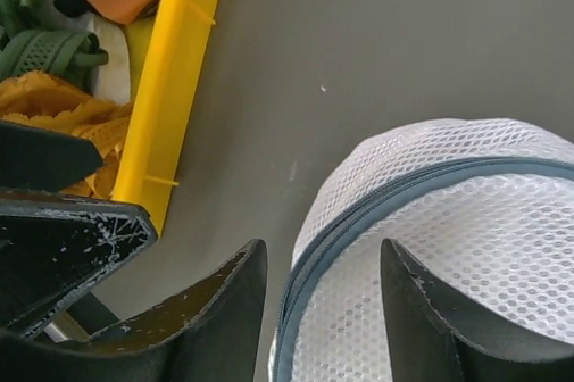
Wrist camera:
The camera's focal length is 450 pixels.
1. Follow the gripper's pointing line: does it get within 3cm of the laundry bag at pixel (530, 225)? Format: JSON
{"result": false}
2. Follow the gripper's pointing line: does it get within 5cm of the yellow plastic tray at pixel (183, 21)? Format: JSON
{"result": false}
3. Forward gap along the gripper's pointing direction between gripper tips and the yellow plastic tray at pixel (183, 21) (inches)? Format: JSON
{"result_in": 7.7}
